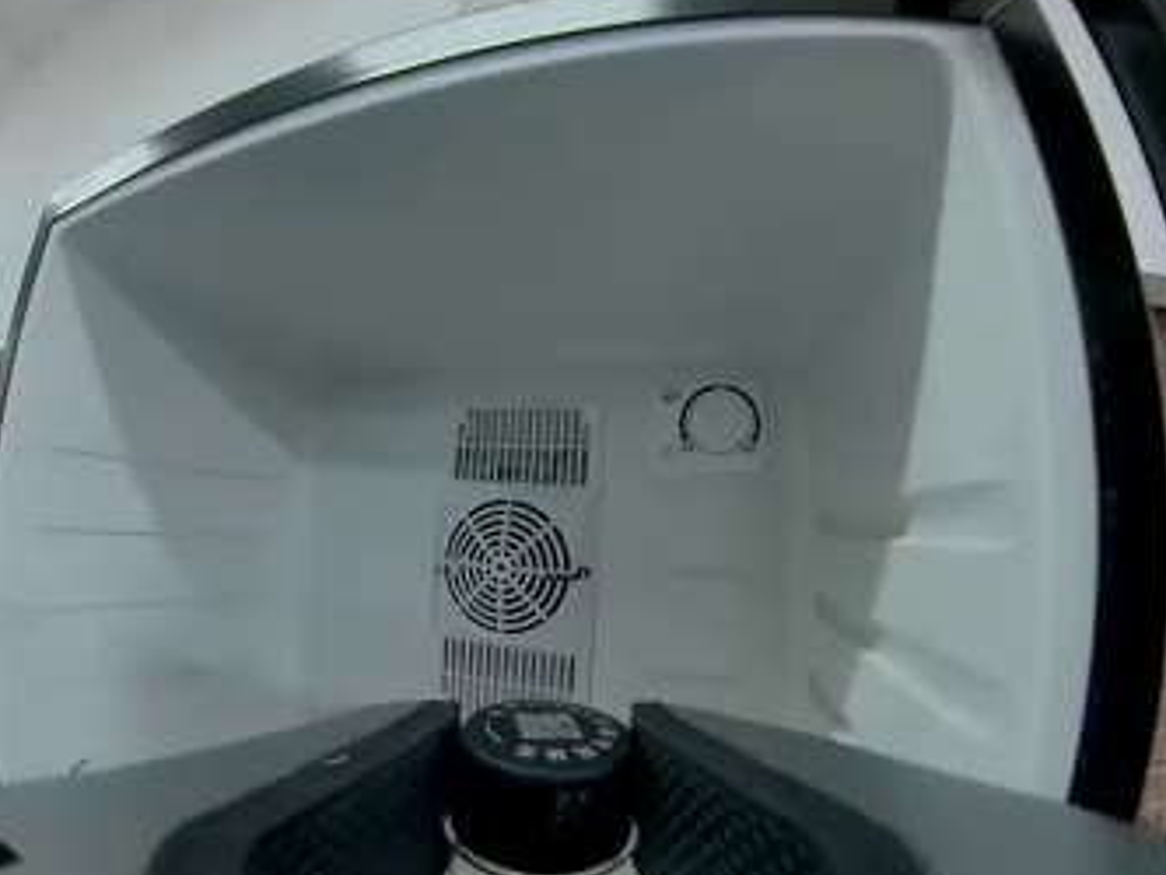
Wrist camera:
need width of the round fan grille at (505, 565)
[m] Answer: 0.082 m
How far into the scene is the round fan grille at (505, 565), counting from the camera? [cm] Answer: 31.5 cm
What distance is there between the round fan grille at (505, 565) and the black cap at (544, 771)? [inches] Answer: 9.2 in
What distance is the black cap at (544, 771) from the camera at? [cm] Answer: 8.4 cm
